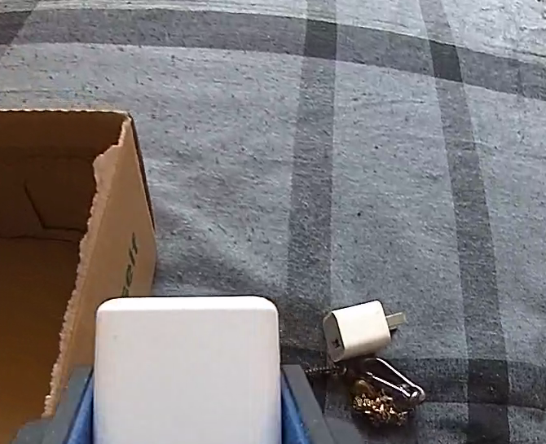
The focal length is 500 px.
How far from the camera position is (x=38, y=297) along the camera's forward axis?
27.8 centimetres

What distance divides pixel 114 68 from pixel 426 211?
10.50 inches

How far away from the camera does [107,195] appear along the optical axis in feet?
0.612

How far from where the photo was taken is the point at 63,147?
8.94 inches

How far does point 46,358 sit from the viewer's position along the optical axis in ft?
0.852

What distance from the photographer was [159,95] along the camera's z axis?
0.372 meters

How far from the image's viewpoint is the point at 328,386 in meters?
0.270

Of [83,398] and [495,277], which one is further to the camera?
[495,277]

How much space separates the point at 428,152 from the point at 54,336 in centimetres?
28.7

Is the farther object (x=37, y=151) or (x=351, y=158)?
(x=351, y=158)

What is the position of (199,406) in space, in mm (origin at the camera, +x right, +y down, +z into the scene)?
(-14, 37, 96)

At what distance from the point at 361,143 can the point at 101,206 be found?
0.227 metres

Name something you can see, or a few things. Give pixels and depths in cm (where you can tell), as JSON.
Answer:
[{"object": "bed", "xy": [361, 91], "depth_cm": 39.1}, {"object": "cardboard box", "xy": [109, 255], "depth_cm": 19.3}, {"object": "chain", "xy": [385, 393]}]

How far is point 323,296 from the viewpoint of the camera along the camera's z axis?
0.296 metres

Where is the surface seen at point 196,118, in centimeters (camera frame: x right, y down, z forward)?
(-5.5, -7.6, 36.1)

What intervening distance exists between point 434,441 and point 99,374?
22.2 centimetres

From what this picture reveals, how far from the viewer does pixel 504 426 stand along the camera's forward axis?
0.259 m
